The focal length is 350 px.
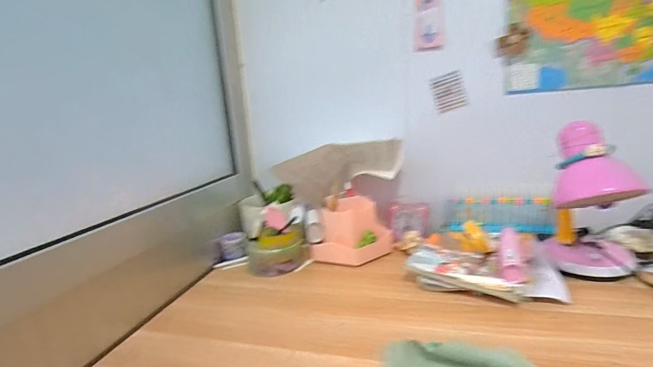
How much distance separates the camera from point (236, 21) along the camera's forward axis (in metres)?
0.873

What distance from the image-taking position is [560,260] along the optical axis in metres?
0.616

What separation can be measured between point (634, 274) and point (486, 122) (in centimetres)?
37.2

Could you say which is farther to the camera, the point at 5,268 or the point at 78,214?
the point at 78,214

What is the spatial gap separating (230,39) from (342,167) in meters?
0.414

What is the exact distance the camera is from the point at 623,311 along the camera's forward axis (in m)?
0.507

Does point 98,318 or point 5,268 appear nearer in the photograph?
point 5,268

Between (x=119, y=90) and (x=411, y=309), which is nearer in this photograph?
(x=411, y=309)

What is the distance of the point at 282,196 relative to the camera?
864 mm

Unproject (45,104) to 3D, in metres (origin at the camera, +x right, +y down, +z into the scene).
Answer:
(-0.384, -0.107, 0.485)

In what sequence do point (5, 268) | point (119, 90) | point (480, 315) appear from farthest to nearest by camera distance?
point (119, 90) → point (480, 315) → point (5, 268)

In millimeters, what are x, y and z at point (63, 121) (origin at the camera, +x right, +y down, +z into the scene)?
(-382, -90, 516)

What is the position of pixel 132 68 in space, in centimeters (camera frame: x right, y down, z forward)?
(-36.7, -21.9, 67.3)

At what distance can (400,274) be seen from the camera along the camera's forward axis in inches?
26.43

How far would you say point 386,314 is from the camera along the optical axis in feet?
1.769

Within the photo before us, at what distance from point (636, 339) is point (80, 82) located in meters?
0.870

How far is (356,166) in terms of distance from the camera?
2.842 ft

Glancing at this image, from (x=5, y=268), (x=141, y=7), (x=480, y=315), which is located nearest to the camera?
(x=5, y=268)

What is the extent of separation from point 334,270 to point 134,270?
364mm

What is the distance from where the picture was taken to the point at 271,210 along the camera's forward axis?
77.3 centimetres

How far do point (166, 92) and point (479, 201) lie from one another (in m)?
0.705

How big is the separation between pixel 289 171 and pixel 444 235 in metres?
0.363

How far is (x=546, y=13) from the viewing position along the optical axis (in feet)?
2.235
